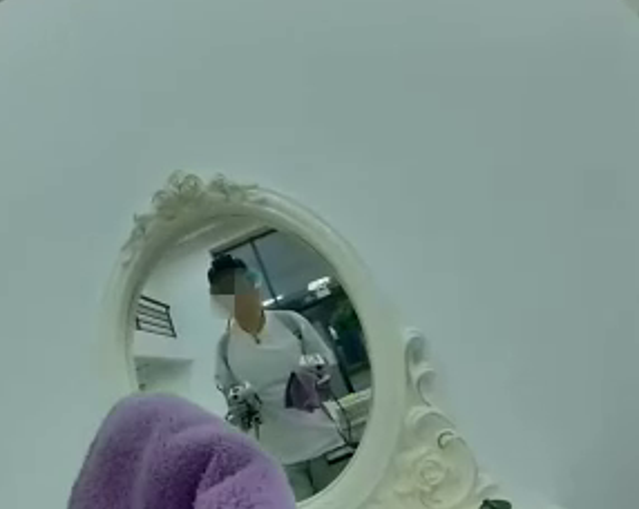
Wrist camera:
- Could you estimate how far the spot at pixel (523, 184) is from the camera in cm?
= 68.0
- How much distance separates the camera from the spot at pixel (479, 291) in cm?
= 59.6
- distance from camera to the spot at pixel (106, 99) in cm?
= 74.2
